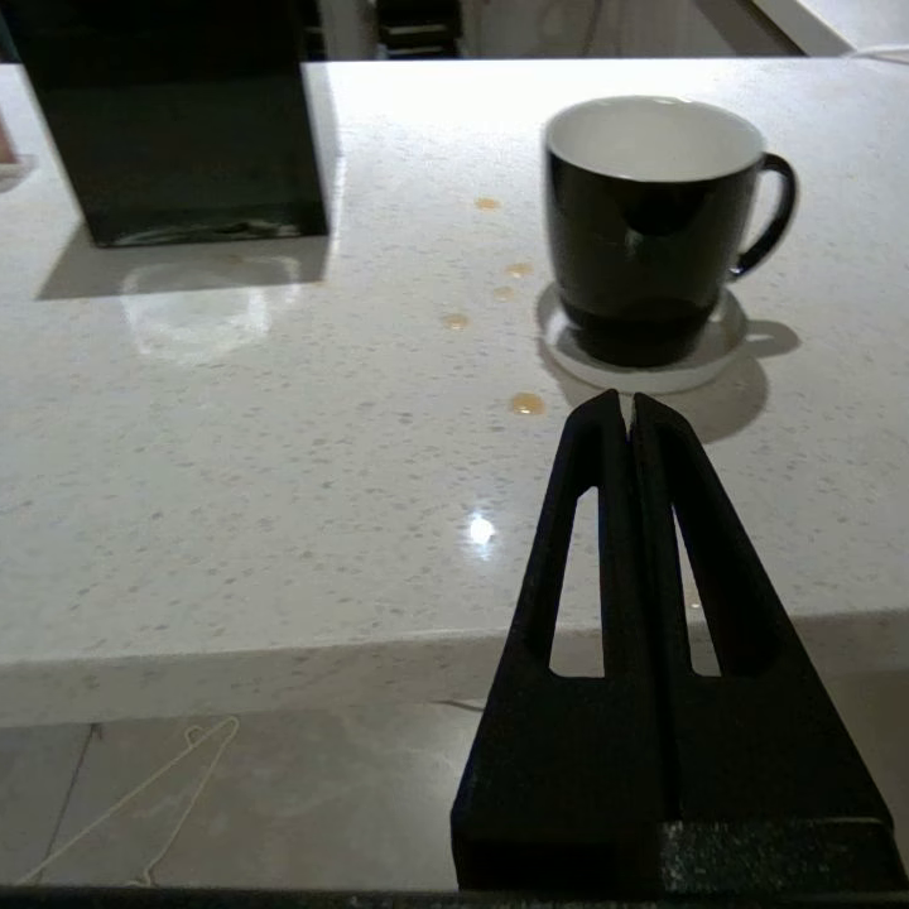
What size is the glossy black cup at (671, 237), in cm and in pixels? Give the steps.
Physical span ≈ 12.1 cm
Endpoints: (669, 99), (674, 359)
Span in the image = √((674 − 669)² + (359 − 99)²) = 260 px
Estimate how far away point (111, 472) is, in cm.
33.5
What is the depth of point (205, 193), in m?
0.455
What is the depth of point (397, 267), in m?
0.458
